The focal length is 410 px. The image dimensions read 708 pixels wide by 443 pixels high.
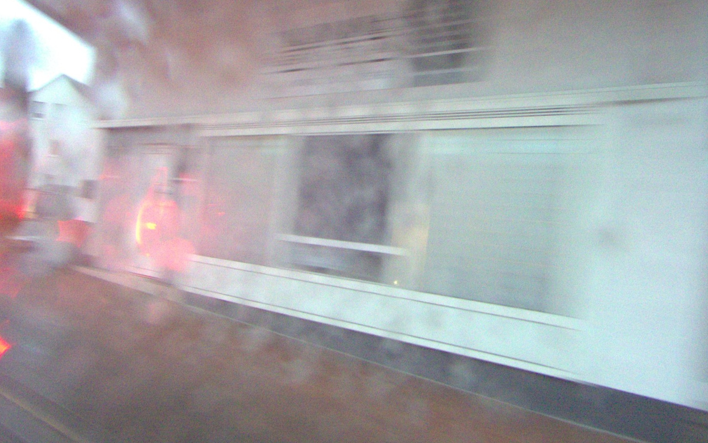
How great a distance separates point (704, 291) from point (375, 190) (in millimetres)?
3024

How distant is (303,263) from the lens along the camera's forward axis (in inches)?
196

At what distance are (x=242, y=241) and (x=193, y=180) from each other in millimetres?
1274

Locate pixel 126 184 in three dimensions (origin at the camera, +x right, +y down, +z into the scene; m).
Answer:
(-3.81, -0.60, 6.93)

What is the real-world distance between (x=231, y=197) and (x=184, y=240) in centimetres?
116

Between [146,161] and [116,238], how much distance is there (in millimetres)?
1355

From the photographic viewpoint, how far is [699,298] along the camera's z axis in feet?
10.5

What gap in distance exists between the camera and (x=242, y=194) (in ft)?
18.3

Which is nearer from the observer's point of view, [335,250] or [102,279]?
[335,250]

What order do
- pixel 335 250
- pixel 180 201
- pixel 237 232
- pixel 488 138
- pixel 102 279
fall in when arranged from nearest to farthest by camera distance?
pixel 488 138 → pixel 335 250 → pixel 237 232 → pixel 180 201 → pixel 102 279

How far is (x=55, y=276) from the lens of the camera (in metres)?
6.73

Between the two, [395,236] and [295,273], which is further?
[295,273]

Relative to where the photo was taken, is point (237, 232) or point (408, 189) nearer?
point (408, 189)

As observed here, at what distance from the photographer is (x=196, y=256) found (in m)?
5.81

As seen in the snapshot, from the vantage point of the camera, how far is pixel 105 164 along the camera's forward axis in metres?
7.29

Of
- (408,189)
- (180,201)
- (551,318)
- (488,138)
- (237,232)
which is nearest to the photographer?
(551,318)

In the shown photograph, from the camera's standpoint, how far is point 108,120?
7439mm

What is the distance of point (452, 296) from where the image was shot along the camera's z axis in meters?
4.06

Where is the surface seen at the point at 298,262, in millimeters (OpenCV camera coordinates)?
(-675, 485, 5038)

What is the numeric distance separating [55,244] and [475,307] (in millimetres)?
10499

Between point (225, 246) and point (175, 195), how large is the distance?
142 cm

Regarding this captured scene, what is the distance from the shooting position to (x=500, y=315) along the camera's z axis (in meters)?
3.81

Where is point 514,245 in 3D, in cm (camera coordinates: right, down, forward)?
(151, 22, 385)
